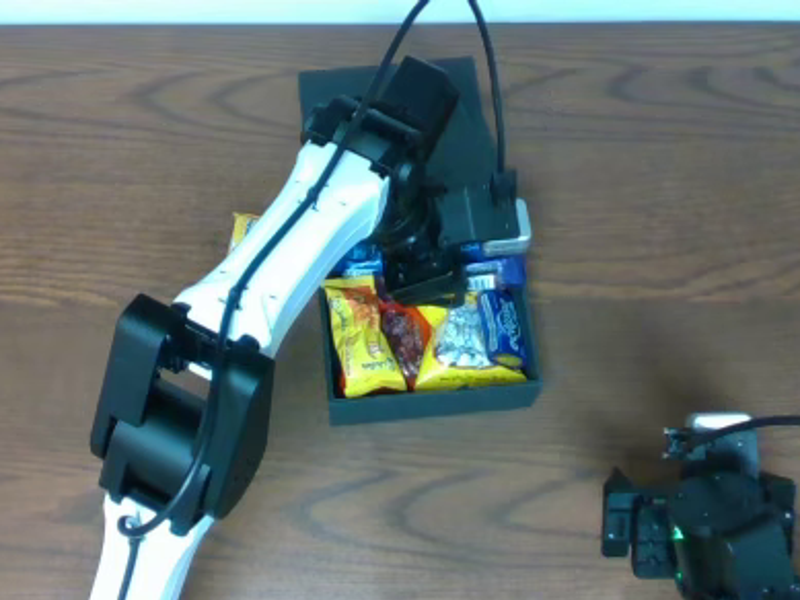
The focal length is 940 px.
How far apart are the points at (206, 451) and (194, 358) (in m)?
0.06
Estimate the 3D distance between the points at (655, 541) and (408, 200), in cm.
31.3
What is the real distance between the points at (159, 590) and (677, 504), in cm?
34.1
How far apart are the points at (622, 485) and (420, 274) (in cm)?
24.4
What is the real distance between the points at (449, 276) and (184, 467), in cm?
32.1
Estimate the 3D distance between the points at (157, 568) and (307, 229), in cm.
23.7
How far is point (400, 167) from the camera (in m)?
0.65
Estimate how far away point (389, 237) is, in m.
0.77
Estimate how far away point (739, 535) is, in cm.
55.1
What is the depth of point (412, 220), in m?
0.76
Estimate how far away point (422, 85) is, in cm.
71.6
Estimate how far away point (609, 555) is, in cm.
74.1
